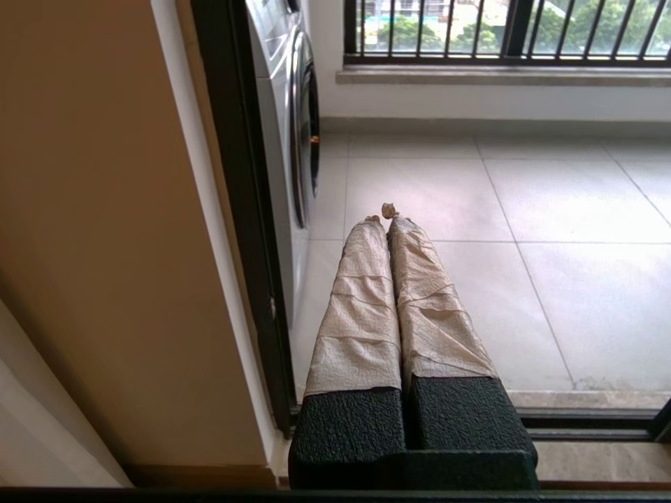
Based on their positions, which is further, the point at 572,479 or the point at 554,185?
the point at 554,185

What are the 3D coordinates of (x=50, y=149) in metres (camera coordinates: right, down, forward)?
(-0.264, -0.094, 0.425)

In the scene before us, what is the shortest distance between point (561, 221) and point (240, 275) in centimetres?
132.6

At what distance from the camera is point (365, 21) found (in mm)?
1879

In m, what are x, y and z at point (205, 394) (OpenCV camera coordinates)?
(-0.194, 0.213, 0.675)

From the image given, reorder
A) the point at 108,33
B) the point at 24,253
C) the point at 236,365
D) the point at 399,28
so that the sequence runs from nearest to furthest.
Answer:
1. the point at 108,33
2. the point at 24,253
3. the point at 236,365
4. the point at 399,28

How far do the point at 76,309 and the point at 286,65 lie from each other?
603mm

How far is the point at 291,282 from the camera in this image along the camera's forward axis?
42.32 inches

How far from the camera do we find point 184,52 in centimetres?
44.1

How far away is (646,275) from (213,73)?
4.736 ft

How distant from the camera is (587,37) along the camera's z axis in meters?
1.853

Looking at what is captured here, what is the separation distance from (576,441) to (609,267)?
2.150 ft

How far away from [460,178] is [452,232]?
12.80 inches

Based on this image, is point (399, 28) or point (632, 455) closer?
point (632, 455)

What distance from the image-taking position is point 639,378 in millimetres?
1122

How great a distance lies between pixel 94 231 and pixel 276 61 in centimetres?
50.3

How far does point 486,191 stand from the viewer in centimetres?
170.9

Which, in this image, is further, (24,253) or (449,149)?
(449,149)

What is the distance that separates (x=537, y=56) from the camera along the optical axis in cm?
190.1

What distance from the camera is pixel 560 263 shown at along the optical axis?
4.691 ft

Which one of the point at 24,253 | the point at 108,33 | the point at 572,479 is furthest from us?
the point at 572,479

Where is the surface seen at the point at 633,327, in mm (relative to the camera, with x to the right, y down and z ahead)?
(835, 213, 1239)

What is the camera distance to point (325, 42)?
1855 mm
